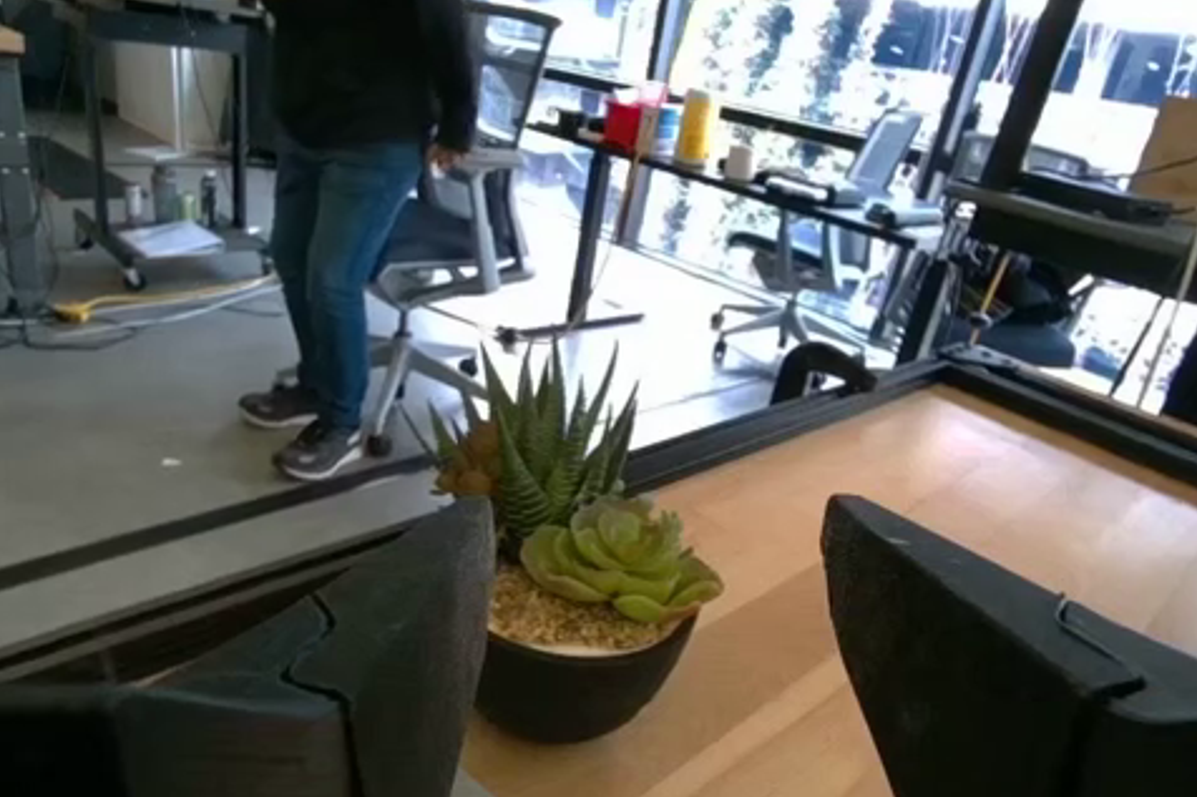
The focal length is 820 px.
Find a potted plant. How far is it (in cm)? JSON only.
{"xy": [604, 587], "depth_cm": 29.8}
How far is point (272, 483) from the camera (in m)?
1.998
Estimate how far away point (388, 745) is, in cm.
7.0
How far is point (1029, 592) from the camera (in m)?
0.077
